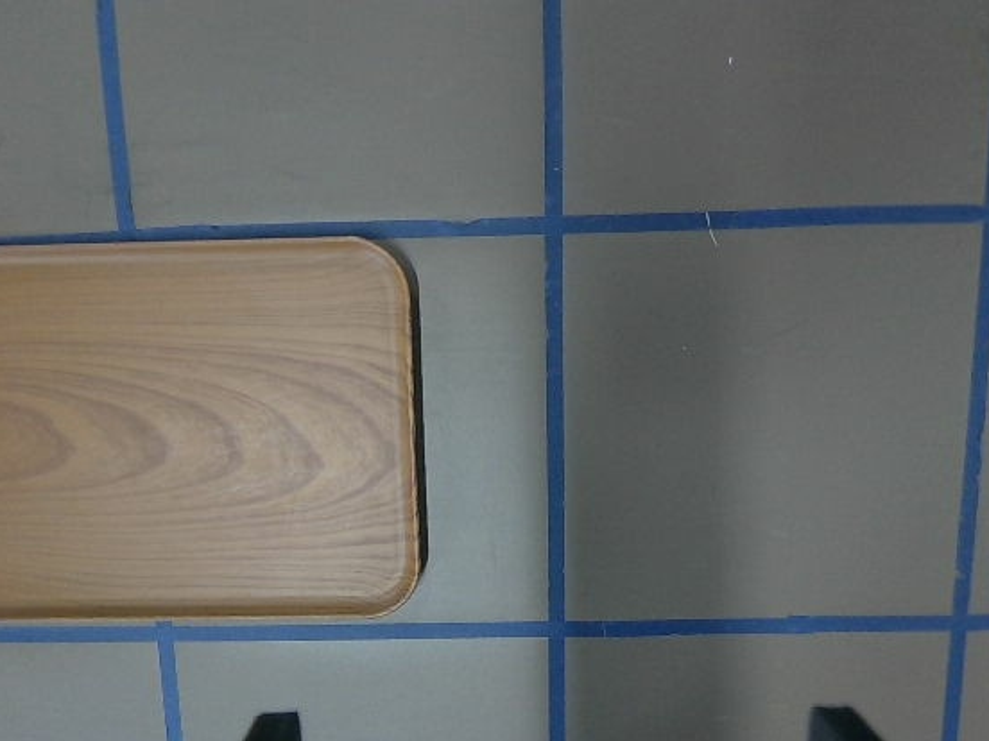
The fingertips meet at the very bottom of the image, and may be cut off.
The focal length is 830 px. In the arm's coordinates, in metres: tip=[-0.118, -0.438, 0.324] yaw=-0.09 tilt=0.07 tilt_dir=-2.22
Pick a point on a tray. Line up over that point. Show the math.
Tray: at (160, 428)
Where the gripper would land: (526, 438)
Gap right in the image ≈ -0.217 m
Gap up in the image ≈ 0.008 m
Image right, in the arm's axes = (cos(yaw), sin(yaw)) = (cos(-0.09), sin(-0.09)) = (0.996, -0.090)
Image up, in the arm's axes = (-sin(yaw), cos(yaw)) = (0.090, 0.996)
Move = gap right × image right + gap up × image up = -0.217 × (0.996, -0.090) + 0.008 × (0.090, 0.996) = (-0.215, 0.027) m
Target = tip + move = (-0.118, -0.438) + (-0.215, 0.027) = (-0.333, -0.411) m
Length of the move = √((-0.215)² + 0.027²) = 0.217 m
Lined up already (within 0.02 m)? 0.217 ≥ 0.02, so no
